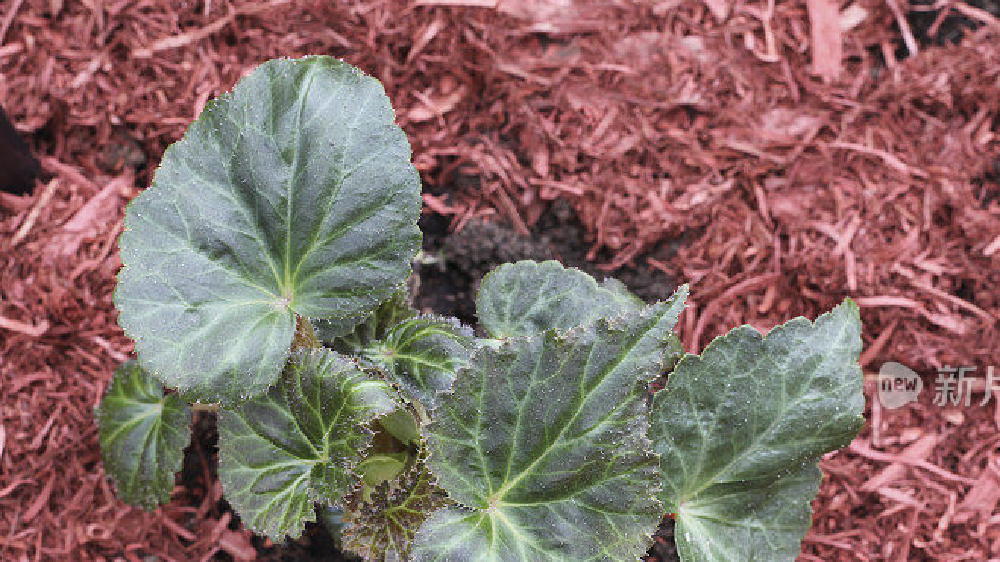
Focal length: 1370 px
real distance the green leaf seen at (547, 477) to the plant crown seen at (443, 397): 41 mm
